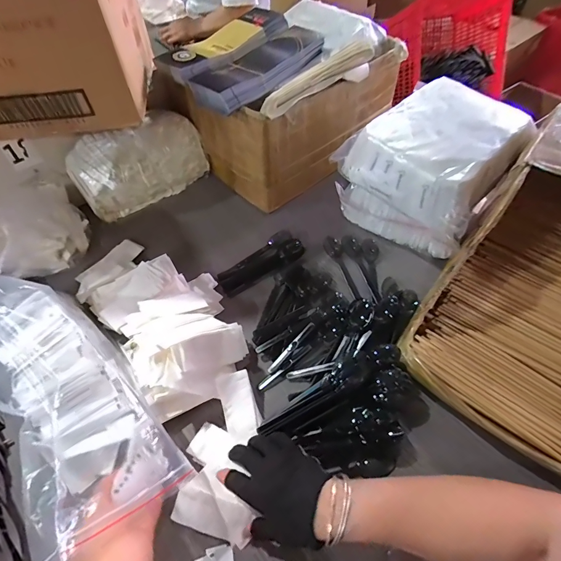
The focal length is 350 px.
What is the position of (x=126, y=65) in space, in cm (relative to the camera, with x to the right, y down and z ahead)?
(-22.8, -32.0, 51.5)

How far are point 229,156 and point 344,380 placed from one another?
1.547 ft

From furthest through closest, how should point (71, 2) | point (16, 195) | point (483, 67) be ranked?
point (483, 67) → point (16, 195) → point (71, 2)

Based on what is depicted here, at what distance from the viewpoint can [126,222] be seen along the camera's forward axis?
72.3 centimetres

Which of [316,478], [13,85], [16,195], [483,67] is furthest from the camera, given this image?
[483,67]

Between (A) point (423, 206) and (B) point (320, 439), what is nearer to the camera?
(B) point (320, 439)

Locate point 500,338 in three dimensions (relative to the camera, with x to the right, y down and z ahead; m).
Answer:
(0.326, 0.086, 0.515)

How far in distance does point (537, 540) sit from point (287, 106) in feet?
1.980

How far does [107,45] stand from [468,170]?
1.787 ft

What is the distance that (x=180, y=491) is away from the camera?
43.8cm

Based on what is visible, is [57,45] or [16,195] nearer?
[57,45]

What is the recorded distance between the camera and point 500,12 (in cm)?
149.7

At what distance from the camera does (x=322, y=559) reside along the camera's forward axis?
40.2 cm

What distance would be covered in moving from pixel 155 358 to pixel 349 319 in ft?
0.951

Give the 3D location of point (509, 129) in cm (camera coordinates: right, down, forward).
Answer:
(37.9, -25.1, 57.5)

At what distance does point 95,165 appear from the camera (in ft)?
2.106

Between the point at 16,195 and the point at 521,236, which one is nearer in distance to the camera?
the point at 521,236

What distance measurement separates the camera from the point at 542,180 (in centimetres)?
48.6

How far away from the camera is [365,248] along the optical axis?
0.658 meters

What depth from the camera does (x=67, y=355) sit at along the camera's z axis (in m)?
0.450

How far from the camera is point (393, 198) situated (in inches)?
22.92

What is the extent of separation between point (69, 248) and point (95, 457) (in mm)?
390

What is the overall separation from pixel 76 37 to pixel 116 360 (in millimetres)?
440
